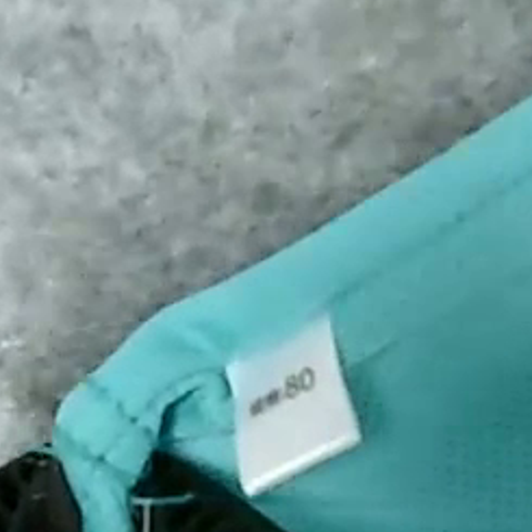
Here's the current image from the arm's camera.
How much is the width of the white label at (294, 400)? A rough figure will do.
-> 13 mm
